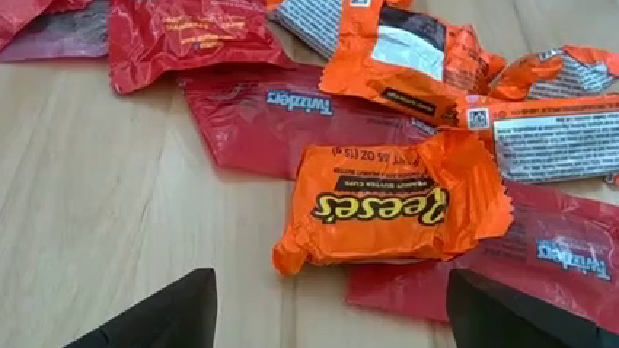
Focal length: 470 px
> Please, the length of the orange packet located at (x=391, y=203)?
65 mm
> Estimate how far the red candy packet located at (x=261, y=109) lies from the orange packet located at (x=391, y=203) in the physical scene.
62 mm
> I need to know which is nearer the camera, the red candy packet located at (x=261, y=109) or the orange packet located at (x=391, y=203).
the orange packet
